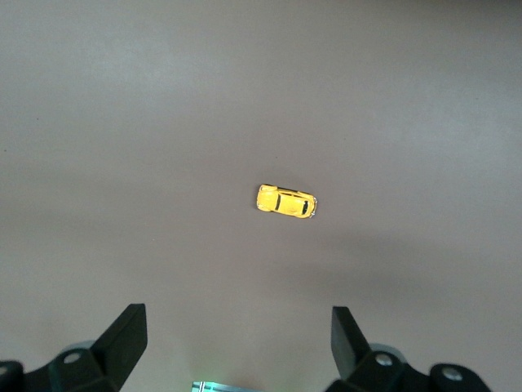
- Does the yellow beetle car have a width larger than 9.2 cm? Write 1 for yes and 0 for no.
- 0
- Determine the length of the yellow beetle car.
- around 10.8 cm
